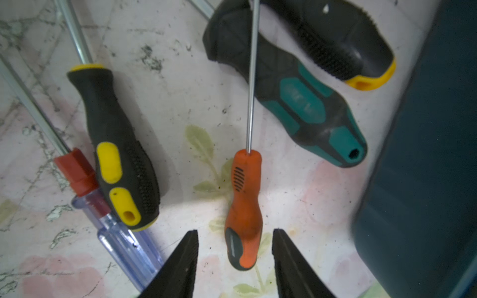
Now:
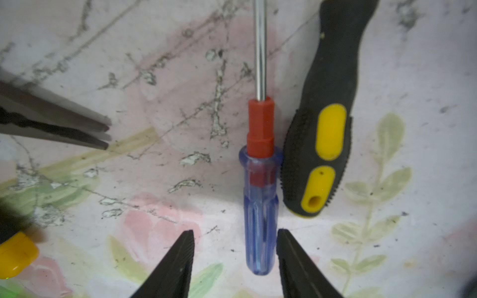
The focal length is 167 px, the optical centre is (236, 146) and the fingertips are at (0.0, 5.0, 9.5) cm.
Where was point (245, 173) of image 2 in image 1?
[85, 211]
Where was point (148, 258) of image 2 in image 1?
out of view
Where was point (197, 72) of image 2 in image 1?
[22, 146]
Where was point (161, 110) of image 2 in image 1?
[8, 184]
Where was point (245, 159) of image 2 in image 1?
[74, 201]
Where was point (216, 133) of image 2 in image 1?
[64, 185]
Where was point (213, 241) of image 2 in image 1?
[116, 277]
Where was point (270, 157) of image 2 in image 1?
[93, 191]
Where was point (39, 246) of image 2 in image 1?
out of view
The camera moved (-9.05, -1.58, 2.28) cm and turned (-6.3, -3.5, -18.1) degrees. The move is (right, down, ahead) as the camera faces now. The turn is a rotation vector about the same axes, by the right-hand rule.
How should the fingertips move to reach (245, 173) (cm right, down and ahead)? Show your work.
In image 1: (85, 211)
Lens distortion: small
With the camera's turn undone = (85, 211) rotated by (6.3, 3.5, 18.1) degrees = (96, 144)
Parallax in x = 96 - 245 = -149 px
Pixels from centre = 96 - 236 = -140 px
Depth = (focal length * move right - pixels from centre * move ahead) / parallax = (167 * (-9.05) - (-140) * 2.28) / (-149) = (-1511.35 - (-319.2)) / (-149) = -1192.15 / (-149) = 8.0 cm
Right of the camera = (x - centre x) * depth / focal length = (245 - 236) * 8.0 / 167 = 0.4 cm
Down from the camera = (y - centre y) * depth / focal length = (173 - 146) * 8.0 / 167 = 1.3 cm
From the fingertips = (right, down, depth) - fingertips = (0.4, 1.3, 8.0) - (0.0, 5.0, 9.5) = (0.4, -3.7, -1.5) cm
Between the fingers? no
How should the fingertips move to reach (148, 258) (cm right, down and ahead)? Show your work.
In image 1: out of view, so can't triangulate
Depth by eye ~ 13.1 cm
Right of the camera ~ -6.9 cm
Down from the camera ~ 8.3 cm
From the fingertips = (right, down, depth) - fingertips = (-6.9, 8.3, 13.1) - (0.0, 5.0, 9.5) = (-6.9, 3.3, 3.6) cm
Between the fingers? no
